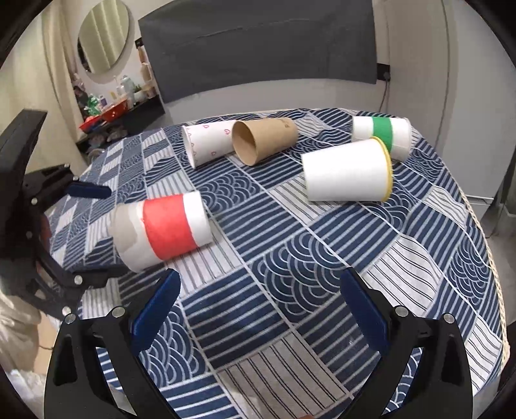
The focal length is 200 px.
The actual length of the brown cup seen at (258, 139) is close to 0.102 m.
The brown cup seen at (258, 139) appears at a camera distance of 0.248 m.
